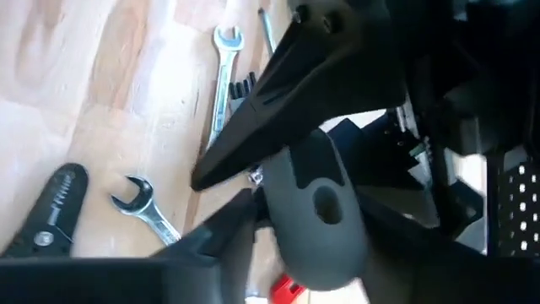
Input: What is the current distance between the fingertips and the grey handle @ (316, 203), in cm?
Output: Approximately 2.1 centimetres.
